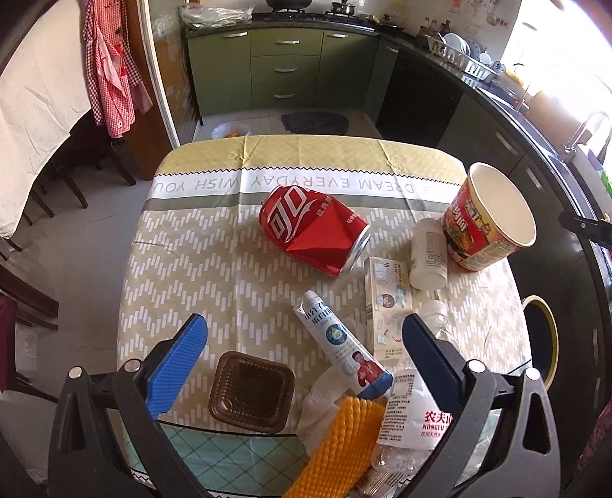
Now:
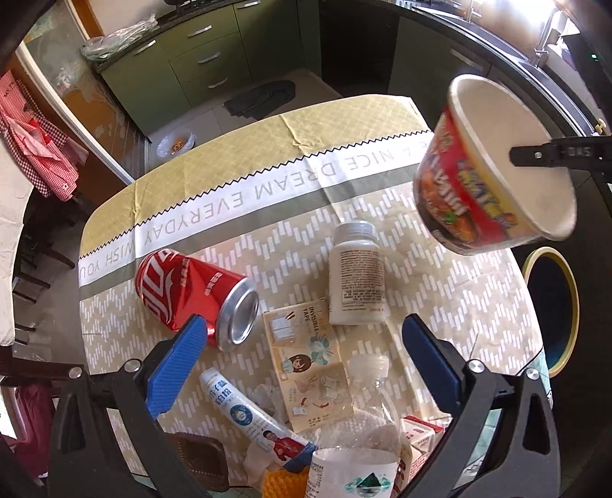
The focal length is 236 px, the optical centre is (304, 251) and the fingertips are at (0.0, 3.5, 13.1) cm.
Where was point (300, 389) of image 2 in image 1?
[385, 322]
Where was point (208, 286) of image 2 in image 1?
[347, 221]
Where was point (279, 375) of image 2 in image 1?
[374, 306]
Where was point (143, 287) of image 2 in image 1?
[279, 204]
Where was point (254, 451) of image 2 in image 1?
[331, 376]
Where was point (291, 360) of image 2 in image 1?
[383, 297]
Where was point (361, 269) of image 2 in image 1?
[439, 244]
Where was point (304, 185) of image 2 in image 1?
[393, 192]
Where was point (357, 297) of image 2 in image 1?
[436, 259]
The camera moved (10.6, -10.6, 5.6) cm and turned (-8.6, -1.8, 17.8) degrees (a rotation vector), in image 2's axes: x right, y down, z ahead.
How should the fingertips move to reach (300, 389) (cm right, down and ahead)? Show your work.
Same point in image 1: (385, 322)
Lens distortion: too large to triangulate
Estimated depth ≈ 17.1 cm
Right of the camera ≈ -0.3 cm
Down from the camera ≈ 11.4 cm
Offset = (right, down, depth) − fingertips = (-0.3, 11.4, 17.1) − (0.0, 3.5, 13.1) = (-0.3, 7.9, 4.0) cm
Between the fingers? no
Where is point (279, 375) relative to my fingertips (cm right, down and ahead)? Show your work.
Same point in image 1: (374, 306)
Lens distortion: too large to triangulate
Estimated depth ≈ 17.4 cm
Right of the camera ≈ -2.0 cm
Down from the camera ≈ 10.2 cm
Offset = (right, down, depth) − fingertips = (-2.0, 10.2, 17.4) − (0.0, 3.5, 13.1) = (-2.0, 6.7, 4.3) cm
Between the fingers? no
